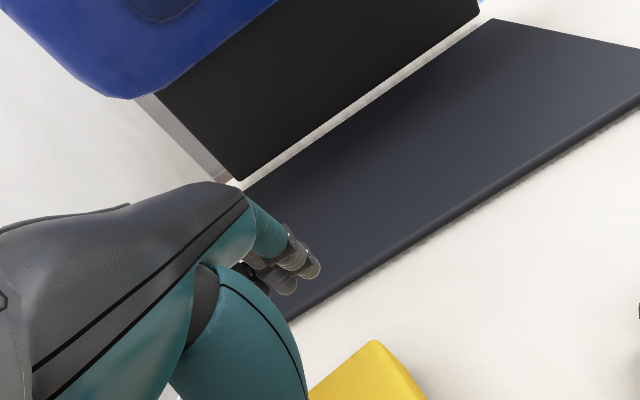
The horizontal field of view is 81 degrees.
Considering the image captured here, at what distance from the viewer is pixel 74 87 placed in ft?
4.274

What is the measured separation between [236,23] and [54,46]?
176 millimetres

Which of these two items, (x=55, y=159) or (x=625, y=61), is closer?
(x=625, y=61)

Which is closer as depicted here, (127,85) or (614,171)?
(614,171)

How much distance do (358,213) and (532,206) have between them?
0.162m

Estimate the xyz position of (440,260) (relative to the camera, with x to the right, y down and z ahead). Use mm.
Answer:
(102, 51, 315)

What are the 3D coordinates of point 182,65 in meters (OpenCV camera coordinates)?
(-0.150, -0.147, 0.406)

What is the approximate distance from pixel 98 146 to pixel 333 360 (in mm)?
1216

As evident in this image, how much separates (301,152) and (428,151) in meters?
0.219

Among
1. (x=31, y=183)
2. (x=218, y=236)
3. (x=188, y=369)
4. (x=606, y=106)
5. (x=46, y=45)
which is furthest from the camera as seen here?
(x=31, y=183)

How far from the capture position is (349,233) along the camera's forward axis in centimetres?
38.2

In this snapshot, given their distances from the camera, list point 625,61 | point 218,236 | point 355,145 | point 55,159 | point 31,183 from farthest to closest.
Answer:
point 55,159
point 31,183
point 355,145
point 625,61
point 218,236

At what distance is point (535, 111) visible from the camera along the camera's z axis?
13.94 inches

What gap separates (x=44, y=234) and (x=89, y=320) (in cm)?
1.9

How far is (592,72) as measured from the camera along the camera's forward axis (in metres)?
0.348

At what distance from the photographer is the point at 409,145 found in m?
0.427

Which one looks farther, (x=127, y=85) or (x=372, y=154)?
(x=372, y=154)

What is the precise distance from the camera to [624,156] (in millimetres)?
287

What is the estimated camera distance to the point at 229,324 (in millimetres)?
83

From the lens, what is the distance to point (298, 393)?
0.311 feet

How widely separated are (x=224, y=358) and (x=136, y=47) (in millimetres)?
373

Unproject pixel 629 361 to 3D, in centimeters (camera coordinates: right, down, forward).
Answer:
(17.0, 8.9, 20.5)

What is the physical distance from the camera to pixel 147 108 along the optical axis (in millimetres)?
2237
